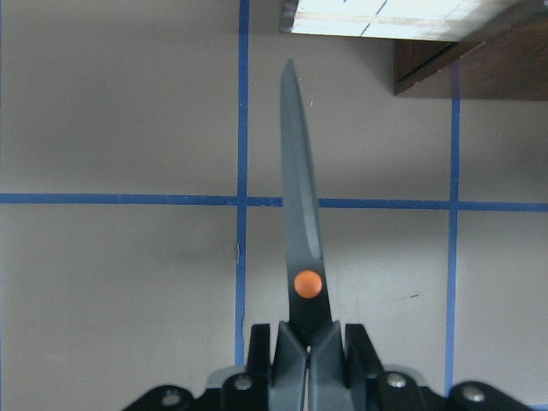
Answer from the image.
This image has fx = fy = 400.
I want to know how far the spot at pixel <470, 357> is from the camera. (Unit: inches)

about 18.0 inches

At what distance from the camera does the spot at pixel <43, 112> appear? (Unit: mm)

about 388 millimeters

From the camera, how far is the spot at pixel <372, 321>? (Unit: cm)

about 43.9 centimeters

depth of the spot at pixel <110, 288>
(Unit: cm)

about 40.1 centimeters

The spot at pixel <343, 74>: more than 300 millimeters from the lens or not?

yep

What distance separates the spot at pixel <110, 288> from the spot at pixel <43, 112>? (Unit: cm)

about 18.7 centimeters

